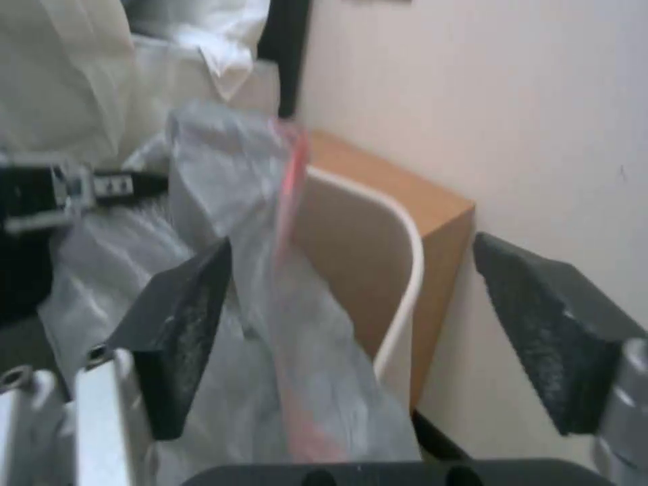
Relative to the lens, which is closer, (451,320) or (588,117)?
(588,117)

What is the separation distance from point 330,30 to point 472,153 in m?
0.376

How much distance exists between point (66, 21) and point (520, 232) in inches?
25.62

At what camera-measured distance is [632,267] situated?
1.606ft

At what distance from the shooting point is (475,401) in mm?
680

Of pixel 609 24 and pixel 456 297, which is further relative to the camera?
pixel 456 297

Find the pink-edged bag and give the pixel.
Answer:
(229, 203)

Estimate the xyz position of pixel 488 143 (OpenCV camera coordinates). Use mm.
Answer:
(291, -132, 579)

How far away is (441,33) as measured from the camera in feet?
1.954

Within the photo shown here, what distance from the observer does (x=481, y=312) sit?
0.640m

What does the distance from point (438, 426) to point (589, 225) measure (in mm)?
438

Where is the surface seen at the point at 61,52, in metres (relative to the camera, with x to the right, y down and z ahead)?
(-0.233, -0.126, 0.287)

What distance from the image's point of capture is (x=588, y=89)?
0.484 metres

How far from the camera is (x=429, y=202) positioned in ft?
1.822

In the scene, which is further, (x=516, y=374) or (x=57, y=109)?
(x=516, y=374)

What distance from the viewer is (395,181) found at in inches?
23.85

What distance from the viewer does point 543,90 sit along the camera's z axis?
1.697 ft

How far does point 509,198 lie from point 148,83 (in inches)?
22.79
